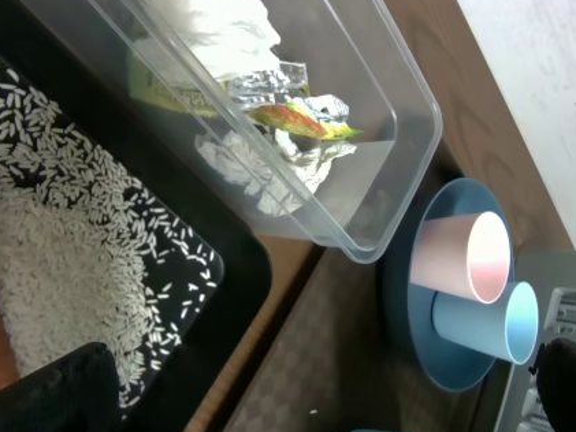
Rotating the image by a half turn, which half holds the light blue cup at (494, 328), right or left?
left
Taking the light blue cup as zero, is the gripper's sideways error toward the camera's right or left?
left
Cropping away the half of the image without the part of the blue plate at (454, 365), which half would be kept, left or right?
right
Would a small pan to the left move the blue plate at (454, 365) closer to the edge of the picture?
yes
